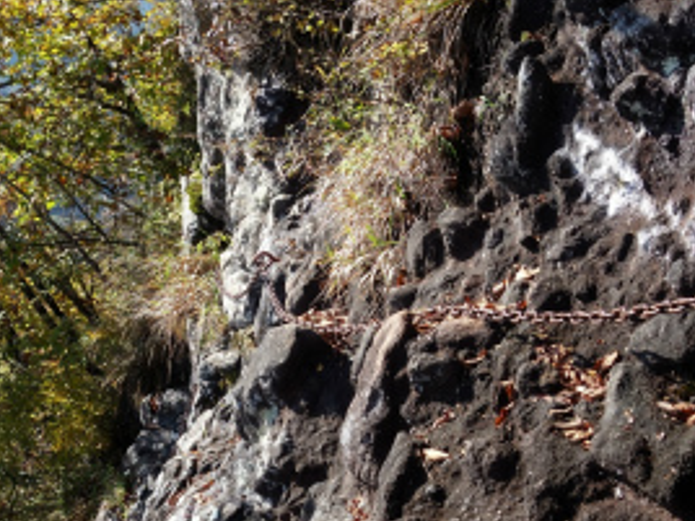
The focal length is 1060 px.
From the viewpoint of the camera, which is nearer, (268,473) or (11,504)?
(268,473)

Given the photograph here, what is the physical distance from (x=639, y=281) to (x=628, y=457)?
82 centimetres

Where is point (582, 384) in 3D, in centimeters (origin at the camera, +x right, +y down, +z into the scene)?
(92, 49, 420)

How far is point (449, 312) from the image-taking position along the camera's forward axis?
4.75 metres

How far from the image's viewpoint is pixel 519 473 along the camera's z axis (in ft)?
13.4

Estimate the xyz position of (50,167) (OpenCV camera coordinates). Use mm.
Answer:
(-2999, -939, 10579)

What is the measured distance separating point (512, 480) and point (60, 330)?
20.1 feet

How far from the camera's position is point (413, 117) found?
5.85m

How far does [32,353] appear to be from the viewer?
30.7 ft

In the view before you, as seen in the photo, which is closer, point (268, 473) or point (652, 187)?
point (652, 187)

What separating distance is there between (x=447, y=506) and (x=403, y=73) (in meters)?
2.61

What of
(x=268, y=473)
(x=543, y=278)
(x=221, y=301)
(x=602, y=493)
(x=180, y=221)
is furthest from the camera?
(x=180, y=221)

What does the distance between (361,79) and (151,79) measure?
482cm

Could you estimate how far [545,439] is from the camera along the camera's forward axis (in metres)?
4.05

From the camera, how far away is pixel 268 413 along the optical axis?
6.01 meters

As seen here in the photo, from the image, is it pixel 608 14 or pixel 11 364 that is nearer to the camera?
pixel 608 14

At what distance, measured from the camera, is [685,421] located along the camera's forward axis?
3643 mm

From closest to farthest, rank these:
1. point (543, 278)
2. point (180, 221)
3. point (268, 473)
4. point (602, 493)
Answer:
point (602, 493) → point (543, 278) → point (268, 473) → point (180, 221)

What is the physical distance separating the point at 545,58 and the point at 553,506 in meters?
2.15

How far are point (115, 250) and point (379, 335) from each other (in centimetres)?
689

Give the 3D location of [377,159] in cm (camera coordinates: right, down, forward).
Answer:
(17, -58, 610)

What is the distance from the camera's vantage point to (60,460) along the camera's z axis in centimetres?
907

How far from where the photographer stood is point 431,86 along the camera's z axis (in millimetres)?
5727
